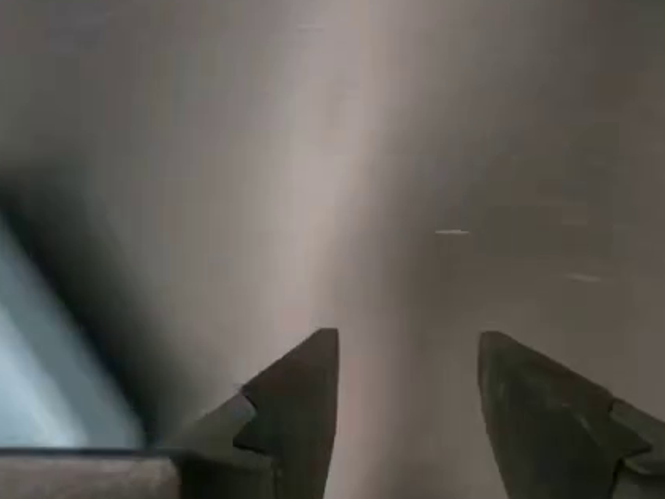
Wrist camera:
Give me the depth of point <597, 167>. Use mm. Somewhere near 232 mm.
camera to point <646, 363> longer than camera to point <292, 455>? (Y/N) Y
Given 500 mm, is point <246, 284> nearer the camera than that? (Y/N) Y
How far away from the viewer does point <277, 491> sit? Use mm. Its depth is about 60 mm.
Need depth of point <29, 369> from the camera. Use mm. Approximately 224 mm.
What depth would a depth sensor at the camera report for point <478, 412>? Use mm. Close to 247 mm.
